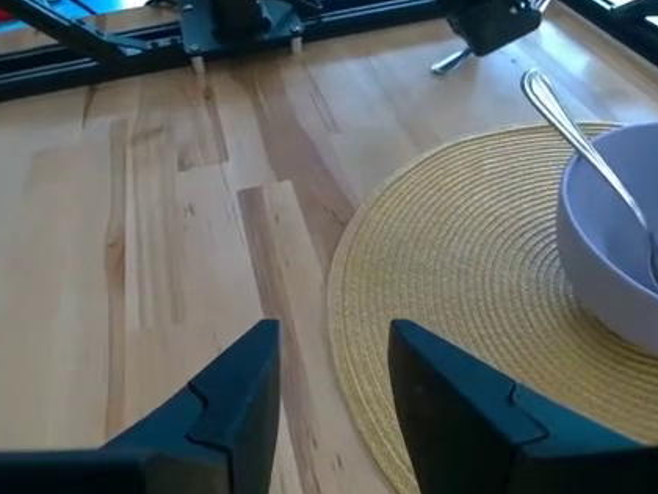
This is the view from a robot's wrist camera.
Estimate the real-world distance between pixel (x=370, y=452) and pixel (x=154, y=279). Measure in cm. 17.7 centimeters
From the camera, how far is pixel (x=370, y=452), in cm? 25.2 centimeters
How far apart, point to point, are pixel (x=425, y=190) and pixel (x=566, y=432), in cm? 32.5 centimeters
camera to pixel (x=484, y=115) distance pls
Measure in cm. 44.1 centimeters
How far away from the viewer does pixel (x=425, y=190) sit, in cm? 38.0 centimeters
